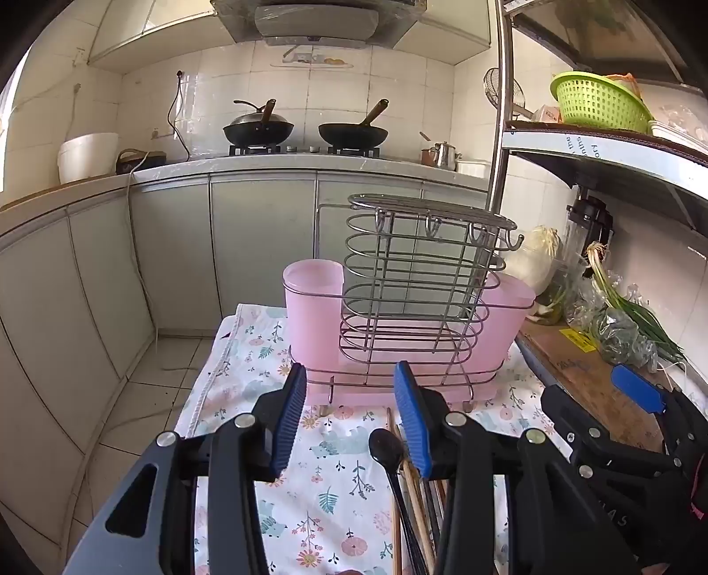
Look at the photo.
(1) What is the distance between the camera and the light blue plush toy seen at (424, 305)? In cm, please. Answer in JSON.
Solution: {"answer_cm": null}
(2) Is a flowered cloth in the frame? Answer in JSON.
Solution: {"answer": true}
